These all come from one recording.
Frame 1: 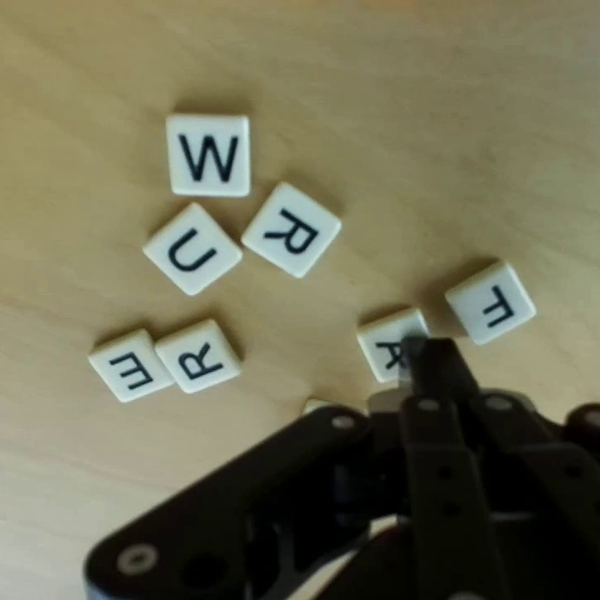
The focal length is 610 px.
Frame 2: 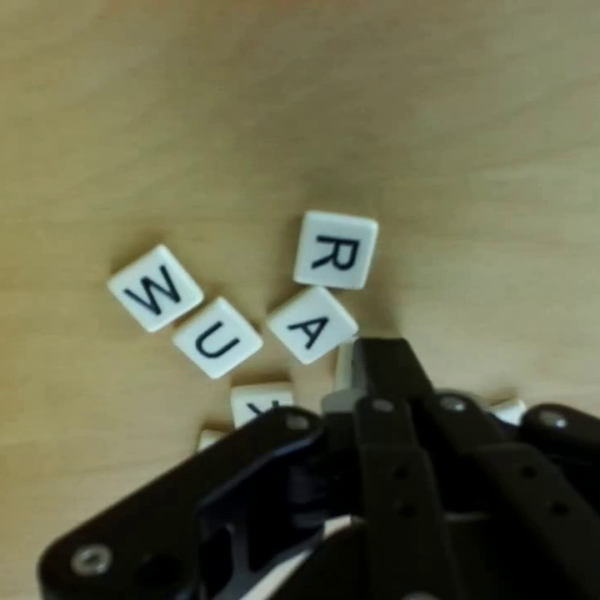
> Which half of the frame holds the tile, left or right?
Left.
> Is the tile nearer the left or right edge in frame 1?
Left.
